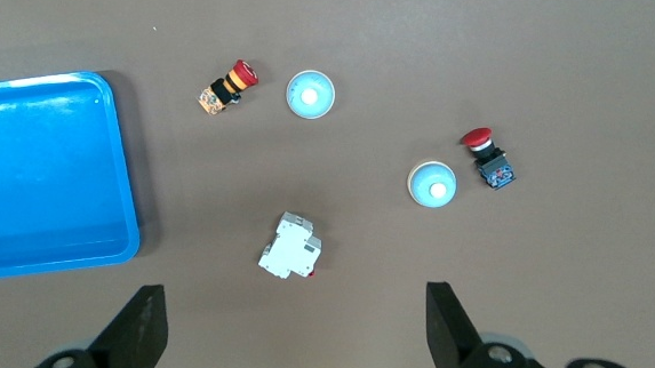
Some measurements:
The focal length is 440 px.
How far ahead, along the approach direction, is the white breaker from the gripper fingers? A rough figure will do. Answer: 41 centimeters
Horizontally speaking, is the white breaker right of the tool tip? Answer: Nope
